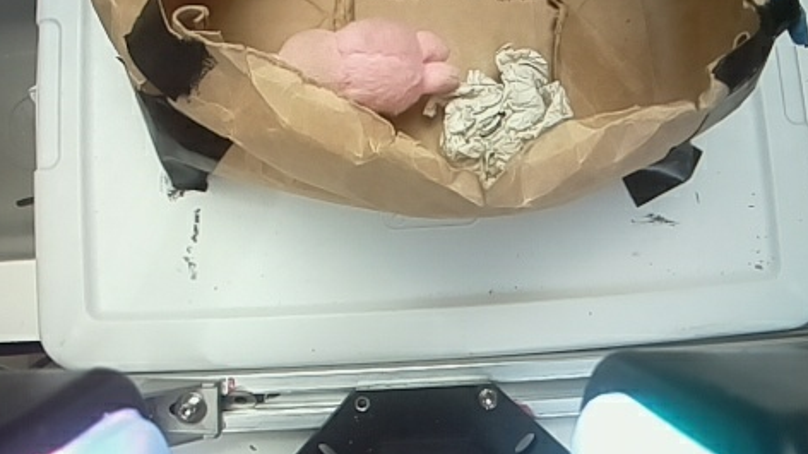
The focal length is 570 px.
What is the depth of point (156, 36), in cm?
17.0
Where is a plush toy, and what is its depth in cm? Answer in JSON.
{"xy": [380, 64], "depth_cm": 24.3}
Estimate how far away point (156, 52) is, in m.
0.172
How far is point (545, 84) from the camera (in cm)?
26.0
